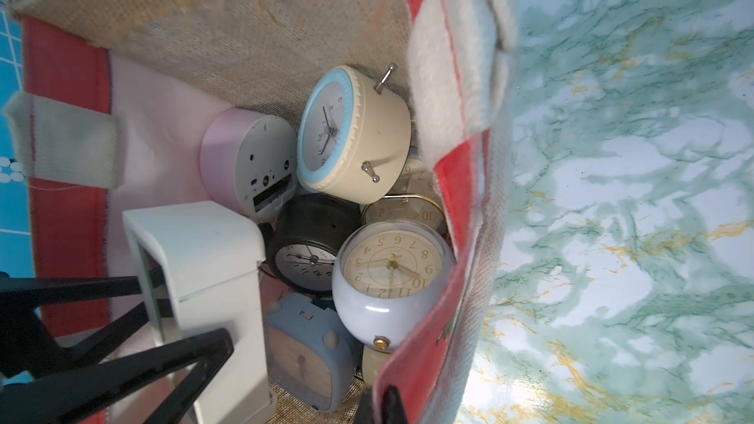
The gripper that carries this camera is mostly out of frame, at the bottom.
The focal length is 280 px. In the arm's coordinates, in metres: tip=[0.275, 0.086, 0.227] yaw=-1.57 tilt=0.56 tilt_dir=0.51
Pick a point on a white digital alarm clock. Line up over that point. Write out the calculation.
White digital alarm clock: at (208, 260)
Spot straight below the gripper: (424, 300)
Error right in the picture ≈ -0.092 m
Error up in the picture ≈ 0.045 m
Picture right, in the arm's axes = (cos(yaw), sin(yaw)) = (cos(-1.57), sin(-1.57)) = (0.001, -1.000)
Picture up, in the arm's axes = (-sin(yaw), cos(yaw)) = (1.000, 0.001)
Move = error right × picture right + error up × picture up = -0.092 × (0.001, -1.000) + 0.045 × (1.000, 0.001) = (0.045, 0.092) m
New position = tip + move = (0.275, 0.086) + (0.045, 0.092) = (0.320, 0.178) m
Distance to move = √(0.045² + 0.092²) = 0.102 m
Already lined up (within 0.02 m)? 0.102 ≥ 0.02, so no
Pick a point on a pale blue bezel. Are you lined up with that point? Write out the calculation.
Pale blue bezel: at (341, 134)
Spot straight below the gripper: (424, 300)
Error right in the picture ≈ -0.039 m
Error up in the picture ≈ 0.120 m
Picture right, in the arm's axes = (cos(yaw), sin(yaw)) = (cos(-1.57), sin(-1.57)) = (0.001, -1.000)
Picture up, in the arm's axes = (-sin(yaw), cos(yaw)) = (1.000, 0.001)
Move = error right × picture right + error up × picture up = -0.039 × (0.001, -1.000) + 0.120 × (1.000, 0.001) = (0.120, 0.039) m
New position = tip + move = (0.275, 0.086) + (0.120, 0.039) = (0.395, 0.125) m
Distance to move = √(0.120² + 0.039²) = 0.126 m
Lined up (within 0.02 m)? 0.126 ≥ 0.02, so no
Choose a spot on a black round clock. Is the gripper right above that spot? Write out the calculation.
Black round clock: at (307, 247)
Spot straight below the gripper: (424, 300)
Error right in the picture ≈ -0.082 m
Error up in the picture ≈ 0.052 m
Picture right, in the arm's axes = (cos(yaw), sin(yaw)) = (cos(-1.57), sin(-1.57)) = (0.001, -1.000)
Picture up, in the arm's axes = (-sin(yaw), cos(yaw)) = (1.000, 0.001)
Move = error right × picture right + error up × picture up = -0.082 × (0.001, -1.000) + 0.052 × (1.000, 0.001) = (0.052, 0.082) m
New position = tip + move = (0.275, 0.086) + (0.052, 0.082) = (0.327, 0.168) m
Distance to move = √(0.052² + 0.082²) = 0.097 m
Lined up (within 0.02 m)? 0.097 ≥ 0.02, so no
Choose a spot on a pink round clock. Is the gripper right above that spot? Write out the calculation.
Pink round clock: at (247, 160)
Spot straight below the gripper: (424, 300)
Error right in the picture ≈ -0.122 m
Error up in the picture ≈ 0.115 m
Picture right, in the arm's axes = (cos(yaw), sin(yaw)) = (cos(-1.57), sin(-1.57)) = (0.001, -1.000)
Picture up, in the arm's axes = (-sin(yaw), cos(yaw)) = (1.000, 0.001)
Move = error right × picture right + error up × picture up = -0.122 × (0.001, -1.000) + 0.115 × (1.000, 0.001) = (0.115, 0.122) m
New position = tip + move = (0.275, 0.086) + (0.115, 0.122) = (0.390, 0.208) m
Distance to move = √(0.115² + 0.122²) = 0.168 m
Lined up (within 0.02 m)? 0.168 ≥ 0.02, so no
